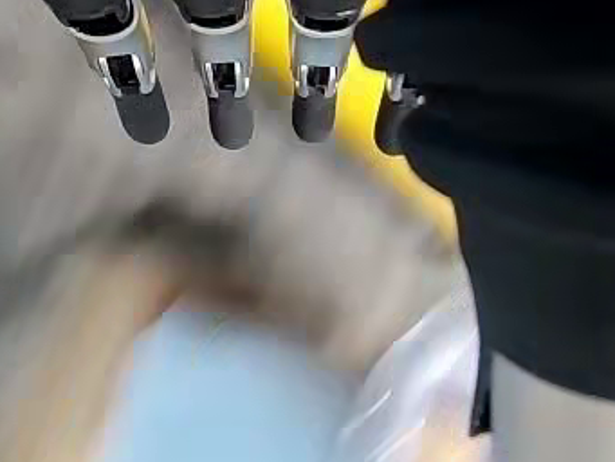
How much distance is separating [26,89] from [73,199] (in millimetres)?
117

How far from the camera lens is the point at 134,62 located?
0.143 m

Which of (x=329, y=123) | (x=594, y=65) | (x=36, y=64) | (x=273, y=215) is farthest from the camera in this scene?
(x=273, y=215)

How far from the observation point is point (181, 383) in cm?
43.0

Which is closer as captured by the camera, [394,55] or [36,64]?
[394,55]

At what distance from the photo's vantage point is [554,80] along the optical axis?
54 millimetres

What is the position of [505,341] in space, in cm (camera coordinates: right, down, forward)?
(2.4, 1.4, 7.2)

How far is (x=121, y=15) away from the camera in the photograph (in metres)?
0.124

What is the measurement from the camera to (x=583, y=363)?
65 mm

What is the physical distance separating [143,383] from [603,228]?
453 mm

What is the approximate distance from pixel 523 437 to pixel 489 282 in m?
0.023

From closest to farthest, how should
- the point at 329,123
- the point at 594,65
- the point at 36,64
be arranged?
the point at 594,65, the point at 329,123, the point at 36,64

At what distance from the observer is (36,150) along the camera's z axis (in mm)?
555

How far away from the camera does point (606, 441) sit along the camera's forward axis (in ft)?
0.225

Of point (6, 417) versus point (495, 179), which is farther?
point (6, 417)

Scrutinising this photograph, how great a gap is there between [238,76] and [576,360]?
0.424 ft

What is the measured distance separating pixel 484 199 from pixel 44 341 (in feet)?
2.004

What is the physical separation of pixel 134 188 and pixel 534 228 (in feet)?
2.043

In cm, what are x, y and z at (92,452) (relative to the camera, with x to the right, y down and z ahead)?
(-18.8, 19.4, 47.3)

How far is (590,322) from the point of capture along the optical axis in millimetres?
62

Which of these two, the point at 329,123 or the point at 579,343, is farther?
the point at 329,123

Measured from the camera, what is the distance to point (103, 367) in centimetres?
50.0

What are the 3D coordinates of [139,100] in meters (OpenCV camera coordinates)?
(-0.048, -0.037, 0.159)
